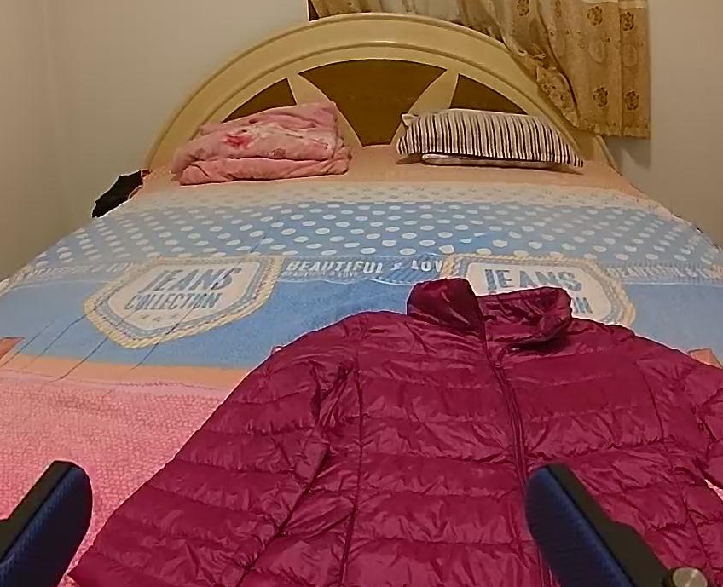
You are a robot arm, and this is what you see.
| the surface at (267,129) compared to the surface at (596,532), nearer | surface at (596,532) |
| d(the surface at (552,7), the surface at (40,93)) (centimetres) | 219.5 |
| the surface at (40,93) z distance from camera (centimetres) | 191.0 |
| distance from camera to the surface at (305,446) (centimetres) | 45.2 |
| nearer to lens (the surface at (380,224) / the surface at (671,492)) | surface at (671,492) |
| the surface at (380,224) to the surface at (596,532) straight line (centimetres) | 108.0 |
| distance camera to the surface at (552,7) (centimetres) | 174.6 |
